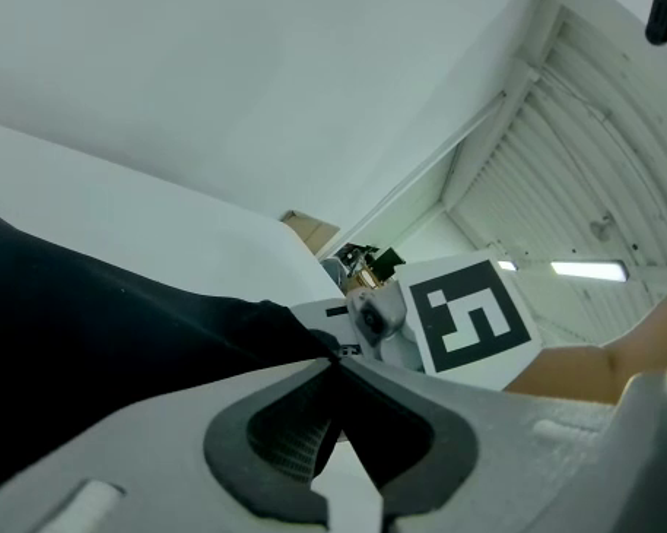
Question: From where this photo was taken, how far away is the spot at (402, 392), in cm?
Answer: 7.4 centimeters.

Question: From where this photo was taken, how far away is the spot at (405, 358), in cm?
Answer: 12.0 centimeters.

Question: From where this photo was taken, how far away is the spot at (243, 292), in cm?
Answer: 32.0 centimeters.

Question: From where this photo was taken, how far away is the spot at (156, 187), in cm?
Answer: 30.4 centimeters.

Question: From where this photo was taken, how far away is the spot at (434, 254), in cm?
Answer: 437.1 centimeters.

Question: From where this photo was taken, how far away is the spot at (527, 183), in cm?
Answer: 199.4 centimeters.

